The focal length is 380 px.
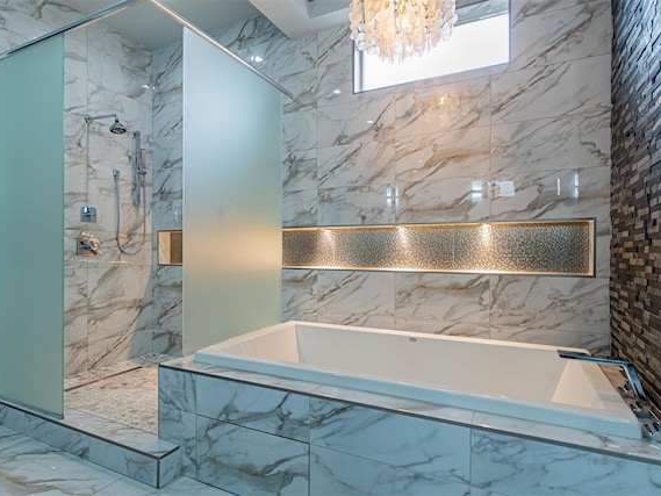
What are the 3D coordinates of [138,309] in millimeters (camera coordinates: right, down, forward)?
(-1714, 552, 3458)

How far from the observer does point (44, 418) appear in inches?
82.2

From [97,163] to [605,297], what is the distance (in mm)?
3707

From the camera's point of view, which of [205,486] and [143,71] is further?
[143,71]

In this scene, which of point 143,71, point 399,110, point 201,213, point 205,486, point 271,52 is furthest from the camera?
point 143,71

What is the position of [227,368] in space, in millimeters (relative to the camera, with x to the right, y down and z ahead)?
(-475, 557, 1768)

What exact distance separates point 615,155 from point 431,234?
3.47ft

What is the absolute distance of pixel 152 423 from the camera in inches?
82.4

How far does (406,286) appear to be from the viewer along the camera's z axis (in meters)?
2.51

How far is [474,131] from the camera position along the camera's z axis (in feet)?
7.54

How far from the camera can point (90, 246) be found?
3.06 m

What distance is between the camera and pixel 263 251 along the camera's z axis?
256cm

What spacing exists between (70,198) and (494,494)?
327 cm

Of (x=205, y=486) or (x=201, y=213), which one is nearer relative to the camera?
(x=205, y=486)

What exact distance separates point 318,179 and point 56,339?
1.85 m

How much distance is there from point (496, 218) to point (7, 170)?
2.92m

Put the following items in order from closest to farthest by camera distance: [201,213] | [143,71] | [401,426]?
[401,426], [201,213], [143,71]

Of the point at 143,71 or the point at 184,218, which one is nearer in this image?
the point at 184,218

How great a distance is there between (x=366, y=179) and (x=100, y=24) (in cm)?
259

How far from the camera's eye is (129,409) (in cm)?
231

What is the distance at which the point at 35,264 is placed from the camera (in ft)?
7.15

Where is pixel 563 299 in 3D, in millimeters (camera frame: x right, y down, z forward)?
(1322, 289, 2115)

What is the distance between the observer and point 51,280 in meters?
2.10
